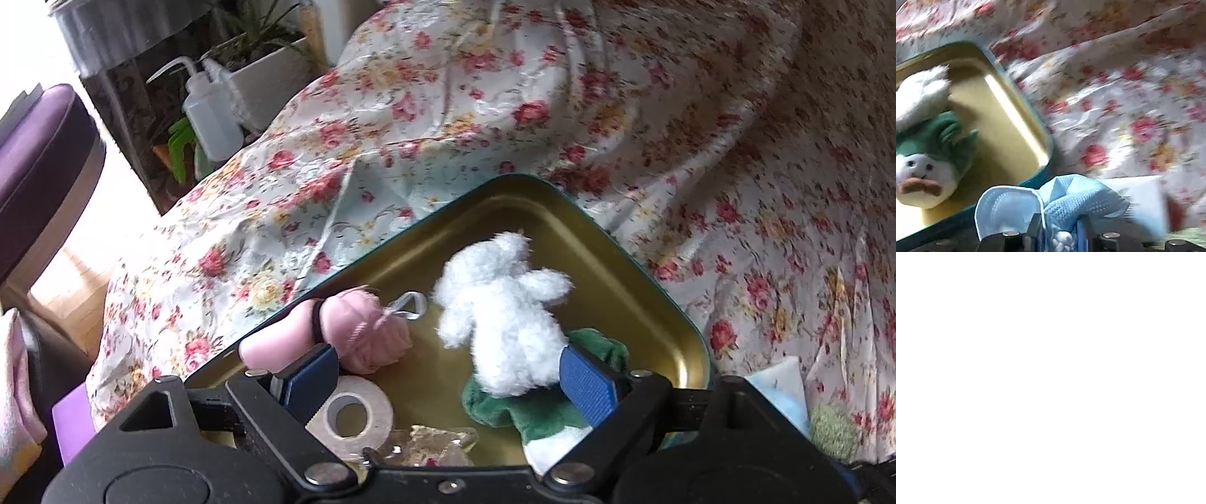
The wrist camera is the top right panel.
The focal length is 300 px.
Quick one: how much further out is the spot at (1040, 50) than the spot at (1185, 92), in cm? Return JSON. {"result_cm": 5}
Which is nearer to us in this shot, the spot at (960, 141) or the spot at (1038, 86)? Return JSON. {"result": "spot at (960, 141)"}
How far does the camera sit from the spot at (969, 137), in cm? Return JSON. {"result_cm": 24}
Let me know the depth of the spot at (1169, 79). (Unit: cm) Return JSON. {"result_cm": 31}
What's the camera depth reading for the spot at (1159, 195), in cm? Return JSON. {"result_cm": 21}
